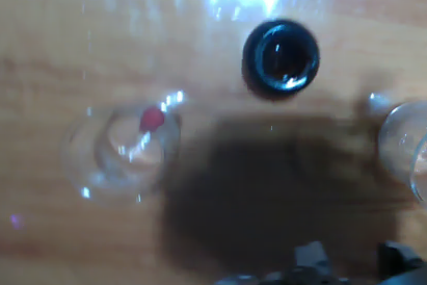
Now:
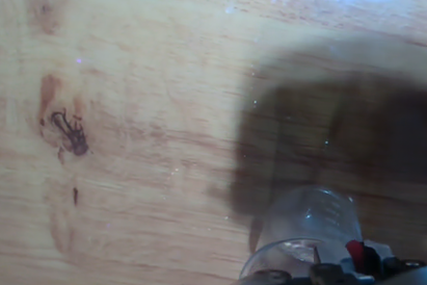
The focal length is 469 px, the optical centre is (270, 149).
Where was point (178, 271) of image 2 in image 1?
[32, 184]
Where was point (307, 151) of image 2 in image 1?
[134, 74]
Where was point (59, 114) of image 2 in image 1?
out of view
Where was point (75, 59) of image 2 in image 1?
out of view
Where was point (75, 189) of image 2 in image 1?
out of view
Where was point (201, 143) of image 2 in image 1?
[46, 69]
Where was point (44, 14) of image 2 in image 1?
out of view
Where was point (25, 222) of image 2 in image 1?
out of view
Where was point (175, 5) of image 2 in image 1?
out of view
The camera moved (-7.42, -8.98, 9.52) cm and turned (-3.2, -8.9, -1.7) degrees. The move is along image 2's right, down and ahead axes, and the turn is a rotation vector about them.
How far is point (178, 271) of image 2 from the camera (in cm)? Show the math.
Match in image 1: (32, 184)
Lens distortion: small
Corrected for the turn = (32, 184) rotated by (3.2, 8.9, 1.7) degrees = (117, 151)
Disparity in y = 151 − 271 = -120 px
Pixels from centre = 151 − 149 = 2 px
Depth = (focal length × move down − pixels from centre × move ahead) / disparity = (469 × (-8.98) − 2 × 9.52) / (-120) = (-4211.62 − 19.04) / (-120) = -4230.66 / (-120) = 35.3 cm
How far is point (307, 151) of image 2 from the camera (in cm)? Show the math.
Match in image 1: (134, 74)
Lens distortion: small
Corrected for the turn = (134, 74) rotated by (3.2, 8.9, 1.7) degrees = (212, 47)
Disparity in y = 47 − 151 = -104 px
Pixels from centre = 47 − 149 = -102 px
Depth = (focal length × move down − pixels from centre × move ahead) / disparity = (469 × (-8.98) − (-102) × 9.52) / (-104) = (-4211.62 − (-971.04)) / (-104) = -3240.58 / (-104) = 31.2 cm
